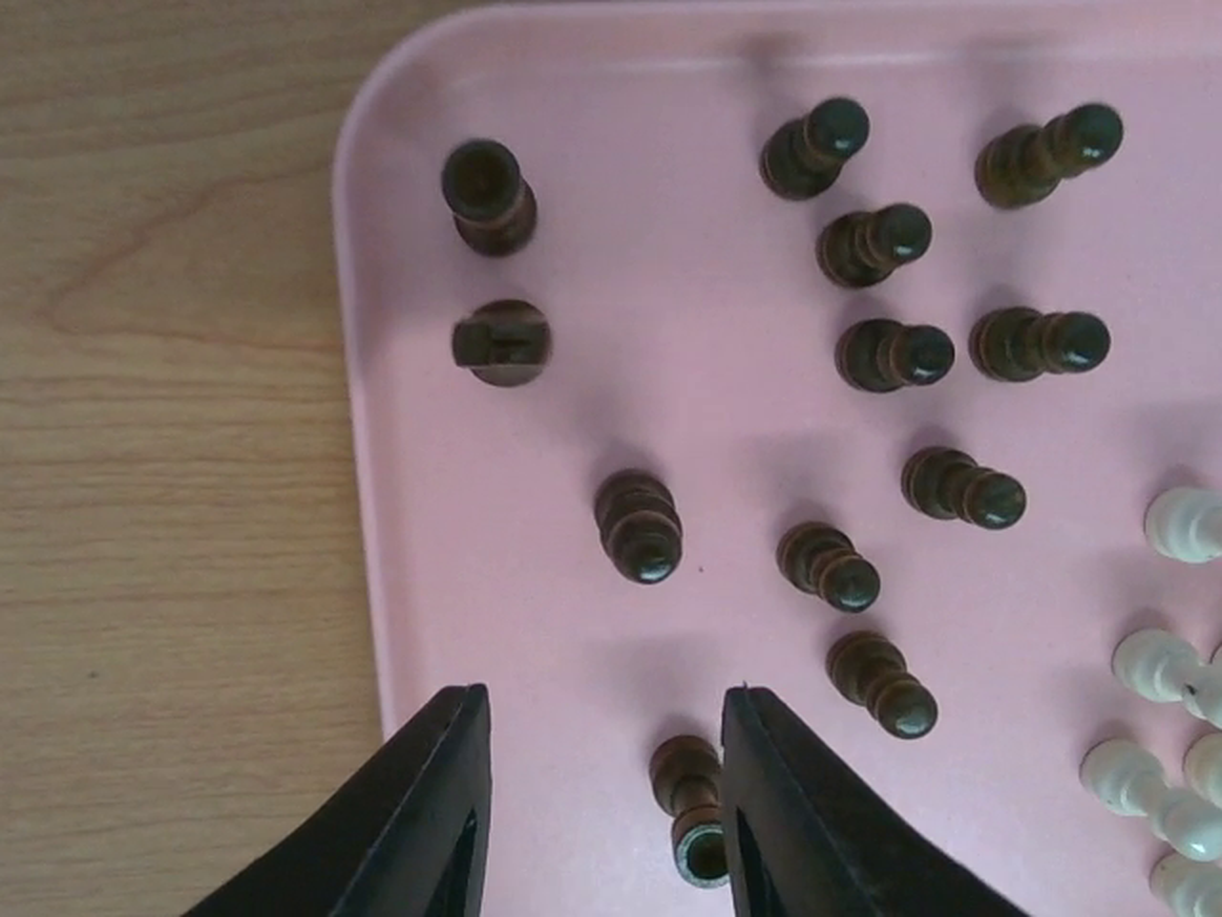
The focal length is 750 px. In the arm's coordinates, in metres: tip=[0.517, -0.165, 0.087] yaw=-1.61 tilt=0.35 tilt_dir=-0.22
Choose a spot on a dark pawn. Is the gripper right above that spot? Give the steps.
Dark pawn: at (1028, 161)
Where the gripper would land: (589, 592)
Gap right in the image ≈ 0.084 m
Gap up in the image ≈ 0.086 m
Image right, in the arm's axes = (cos(yaw), sin(yaw)) = (cos(-1.61), sin(-1.61)) = (-0.039, -0.999)
Image up, in the arm's axes = (-sin(yaw), cos(yaw)) = (0.999, -0.039)
Move = gap right · image right + gap up · image up = 0.084 · (-0.039, -0.999) + 0.086 · (0.999, -0.039) = (0.083, -0.087) m
Target = tip + move = (0.517, -0.165) + (0.083, -0.087) = (0.600, -0.252) m
Distance to move = √(0.083² + (-0.087)²) = 0.120 m
Lined up (within 0.02 m)? 0.120 ≥ 0.02, so no
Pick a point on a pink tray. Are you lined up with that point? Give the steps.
Pink tray: at (676, 281)
Where the gripper would land: (589, 592)
Gap right in the image ≈ 0.018 m
Gap up in the image ≈ 0.066 m
Image right, in the arm's axes = (cos(yaw), sin(yaw)) = (cos(-1.61), sin(-1.61)) = (-0.039, -0.999)
Image up, in the arm's axes = (-sin(yaw), cos(yaw)) = (0.999, -0.039)
Move = gap right · image right + gap up · image up = 0.018 · (-0.039, -0.999) + 0.066 · (0.999, -0.039) = (0.065, -0.021) m
Target = tip + move = (0.517, -0.165) + (0.065, -0.021) = (0.582, -0.186) m
Distance to move = √(0.065² + (-0.021)²) = 0.068 m
Lined up (within 0.02 m)? 0.068 ≥ 0.02, so no
